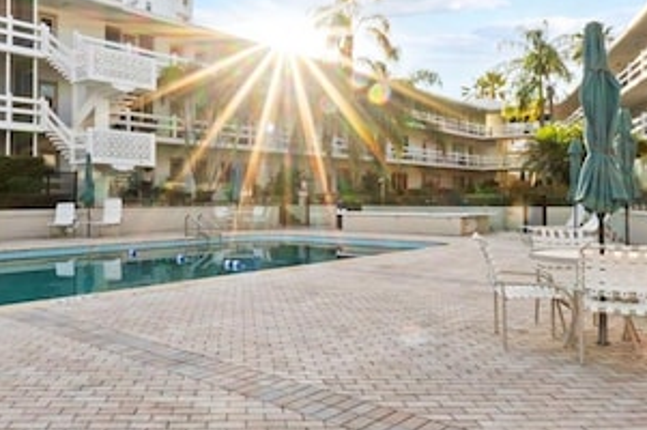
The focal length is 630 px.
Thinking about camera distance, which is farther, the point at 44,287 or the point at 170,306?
the point at 44,287

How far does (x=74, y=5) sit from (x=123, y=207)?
8.69 metres

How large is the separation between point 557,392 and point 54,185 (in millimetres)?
19004

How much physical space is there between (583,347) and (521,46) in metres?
36.4

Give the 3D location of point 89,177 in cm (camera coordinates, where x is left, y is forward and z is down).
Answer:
(765, 1982, -122)

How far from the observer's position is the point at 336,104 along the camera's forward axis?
25839 millimetres

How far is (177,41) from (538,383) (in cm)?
2794

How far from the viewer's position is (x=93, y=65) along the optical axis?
22.3m

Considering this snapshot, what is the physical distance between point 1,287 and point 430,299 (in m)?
7.90

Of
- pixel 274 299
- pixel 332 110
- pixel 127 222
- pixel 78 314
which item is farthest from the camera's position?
pixel 332 110

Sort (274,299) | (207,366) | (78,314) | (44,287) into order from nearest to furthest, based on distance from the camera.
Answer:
(207,366)
(78,314)
(274,299)
(44,287)

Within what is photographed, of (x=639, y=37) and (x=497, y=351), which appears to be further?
(x=639, y=37)

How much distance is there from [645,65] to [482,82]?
31539mm

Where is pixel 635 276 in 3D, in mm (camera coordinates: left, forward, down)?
(-2433, 5347, 487)

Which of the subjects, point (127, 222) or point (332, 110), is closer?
point (127, 222)

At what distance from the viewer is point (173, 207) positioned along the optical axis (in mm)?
23174

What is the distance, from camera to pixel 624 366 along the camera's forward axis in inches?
219

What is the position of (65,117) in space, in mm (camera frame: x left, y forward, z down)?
(10253, 24077, -3866)

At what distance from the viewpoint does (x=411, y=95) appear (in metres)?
30.2

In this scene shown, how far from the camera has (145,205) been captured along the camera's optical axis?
22.5 meters

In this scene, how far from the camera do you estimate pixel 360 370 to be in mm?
5245

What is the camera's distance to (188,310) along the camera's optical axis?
770 centimetres

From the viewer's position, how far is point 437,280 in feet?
35.3
